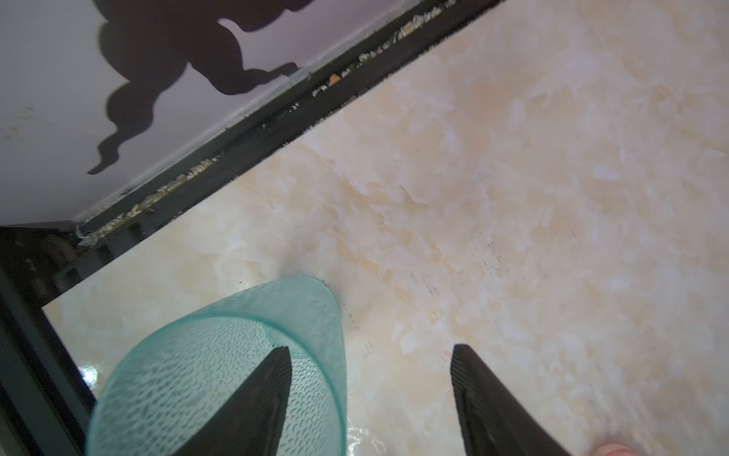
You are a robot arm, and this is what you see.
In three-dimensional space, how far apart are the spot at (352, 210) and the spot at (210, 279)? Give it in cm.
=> A straight line from the spot at (352, 210) to the spot at (210, 279) would be 11.7cm long.
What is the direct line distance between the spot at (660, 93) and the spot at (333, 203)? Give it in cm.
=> The distance separating the spot at (660, 93) and the spot at (333, 203) is roughly 28.4cm.
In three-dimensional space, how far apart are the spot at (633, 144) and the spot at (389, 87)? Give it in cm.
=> Measured in 3D, the distance from the spot at (633, 144) to the spot at (389, 87) is 20.6cm.
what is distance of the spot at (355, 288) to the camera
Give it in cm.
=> From the viewpoint of this photo, the spot at (355, 288) is 19.5cm away.
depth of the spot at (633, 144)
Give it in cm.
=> The camera is separated from the spot at (633, 144) by 20.9cm.
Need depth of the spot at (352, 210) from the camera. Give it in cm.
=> In this image, the depth of the spot at (352, 210) is roughly 19.7cm.
